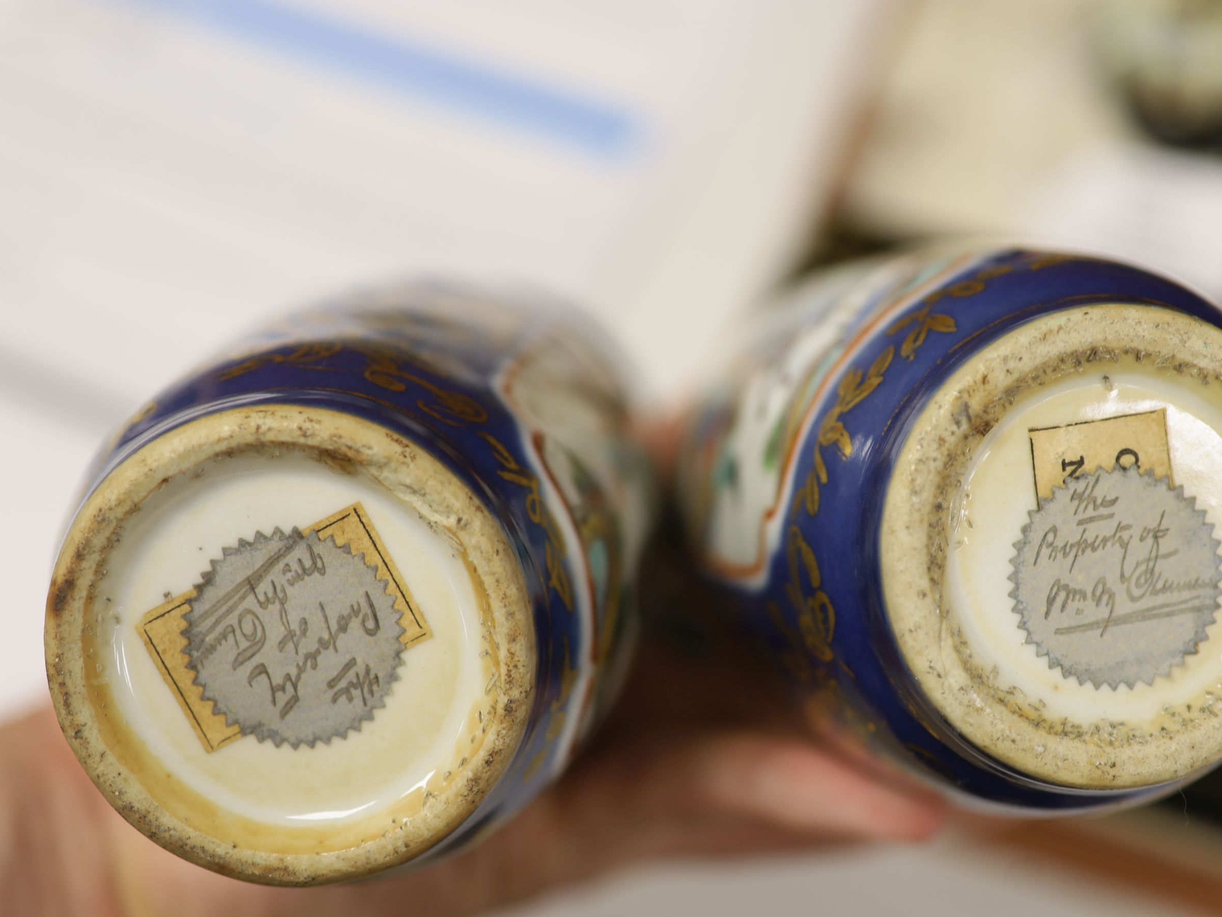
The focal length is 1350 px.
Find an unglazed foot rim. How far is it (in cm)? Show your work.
Position in the image: (183, 800)
Edges: (49, 598), (528, 704)
Span in the image = √((528 − 49)² + (704 − 598)²) = 491 px
True span ≈ 5.7 cm
Distance = focal length × true span / span in the image = 1350 × 5.7 / 491 = 15.7 cm
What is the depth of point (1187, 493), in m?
0.160
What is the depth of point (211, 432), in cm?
15.4
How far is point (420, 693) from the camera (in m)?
0.161
